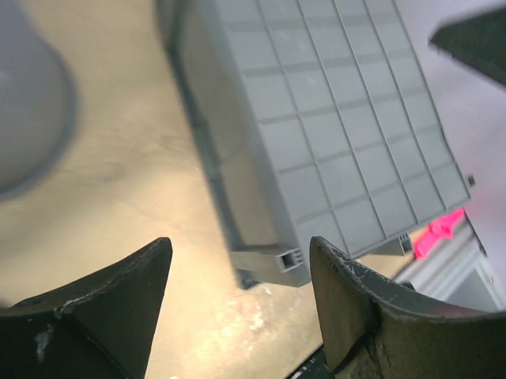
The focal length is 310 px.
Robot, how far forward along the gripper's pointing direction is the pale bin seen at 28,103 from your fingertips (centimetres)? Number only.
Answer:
14.4
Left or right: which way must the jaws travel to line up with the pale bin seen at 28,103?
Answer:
left
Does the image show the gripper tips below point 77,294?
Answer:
no
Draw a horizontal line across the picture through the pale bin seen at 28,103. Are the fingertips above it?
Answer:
no
